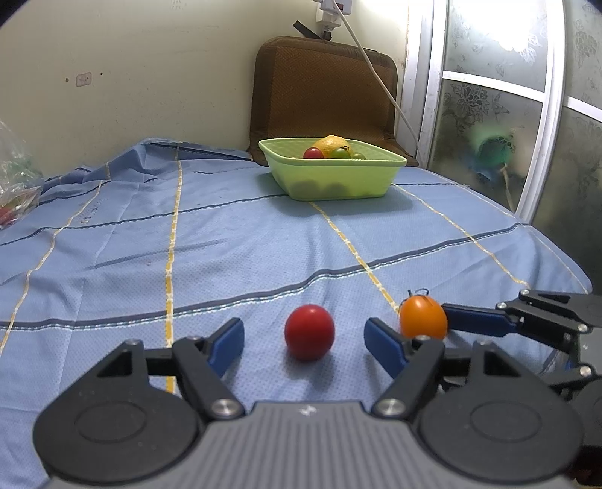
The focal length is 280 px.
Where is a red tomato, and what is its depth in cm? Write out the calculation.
Pixel: (310, 325)
Edges: (284, 332), (334, 332)
Apparent size = 334 - 284 = 50 px
Actual size ≈ 2.6 cm
Depth = focal length × actual size / apparent size = 280 × 2.6 / 50 = 14.6 cm
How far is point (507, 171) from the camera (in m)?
0.485
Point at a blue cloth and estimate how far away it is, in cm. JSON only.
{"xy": [256, 253], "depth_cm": 22.5}
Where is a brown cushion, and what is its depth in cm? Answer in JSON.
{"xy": [316, 88], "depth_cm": 51.5}
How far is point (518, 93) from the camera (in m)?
0.383
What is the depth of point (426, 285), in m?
0.213
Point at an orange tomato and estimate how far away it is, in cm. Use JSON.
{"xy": [421, 313], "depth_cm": 15.8}
